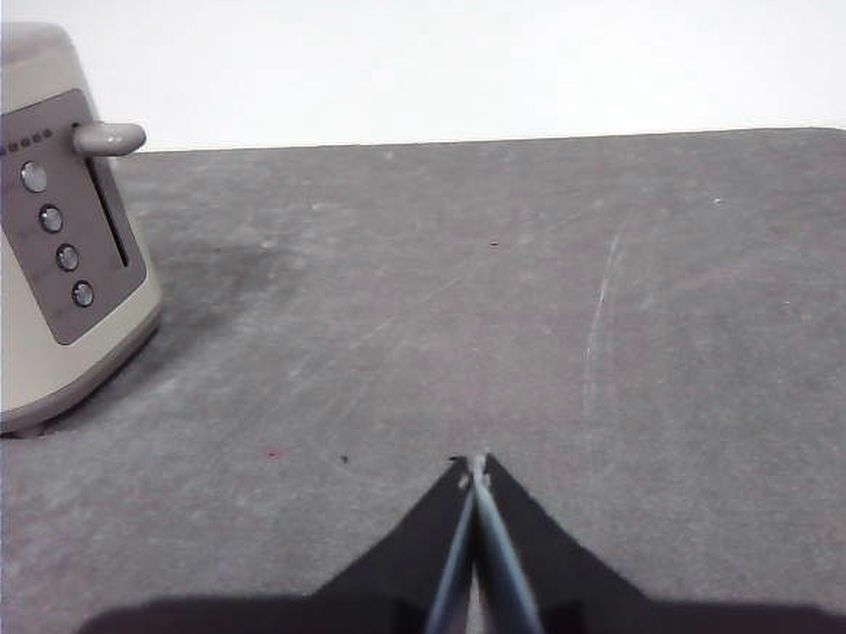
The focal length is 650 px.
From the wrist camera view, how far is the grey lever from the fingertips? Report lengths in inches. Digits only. 12.1
